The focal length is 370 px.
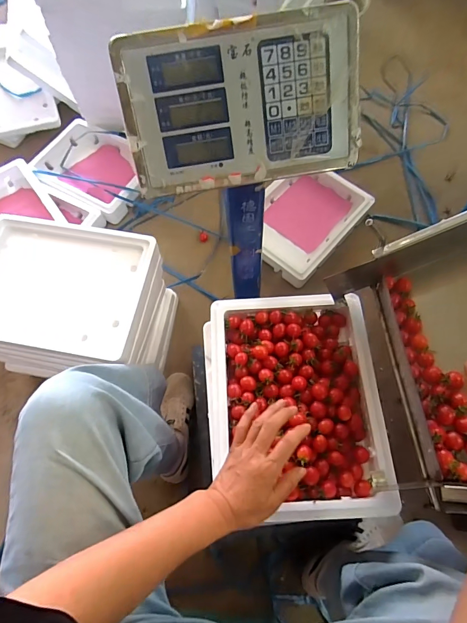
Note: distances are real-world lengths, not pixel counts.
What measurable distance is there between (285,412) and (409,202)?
88.5 centimetres

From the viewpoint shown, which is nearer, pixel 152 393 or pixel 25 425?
pixel 25 425

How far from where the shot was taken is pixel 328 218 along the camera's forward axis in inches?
41.39

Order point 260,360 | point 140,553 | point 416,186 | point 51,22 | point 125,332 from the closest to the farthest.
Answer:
point 140,553, point 260,360, point 125,332, point 51,22, point 416,186

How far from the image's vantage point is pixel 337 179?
107.0 cm

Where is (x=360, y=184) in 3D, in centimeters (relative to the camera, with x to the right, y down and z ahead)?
(39.0, -39.0, 112.4)

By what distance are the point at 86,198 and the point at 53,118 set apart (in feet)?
1.166

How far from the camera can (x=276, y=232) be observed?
104.6 centimetres

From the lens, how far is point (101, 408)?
1.511 ft

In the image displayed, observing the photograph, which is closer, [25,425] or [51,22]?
[25,425]

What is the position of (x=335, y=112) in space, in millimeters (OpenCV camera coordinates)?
(105, -206, 380)

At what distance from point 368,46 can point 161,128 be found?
1.317 meters

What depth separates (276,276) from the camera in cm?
100.7

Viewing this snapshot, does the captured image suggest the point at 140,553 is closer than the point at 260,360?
Yes

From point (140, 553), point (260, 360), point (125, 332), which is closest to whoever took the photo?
point (140, 553)

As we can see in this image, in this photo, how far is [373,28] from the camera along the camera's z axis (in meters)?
1.319

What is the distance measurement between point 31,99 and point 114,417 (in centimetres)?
117.8

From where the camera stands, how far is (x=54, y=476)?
41.3cm

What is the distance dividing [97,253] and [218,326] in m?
0.312

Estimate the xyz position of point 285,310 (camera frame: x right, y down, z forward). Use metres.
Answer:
(0.092, -0.002, 0.643)

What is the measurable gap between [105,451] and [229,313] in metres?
0.299

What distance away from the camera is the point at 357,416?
0.585 metres

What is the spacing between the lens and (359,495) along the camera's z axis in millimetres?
548
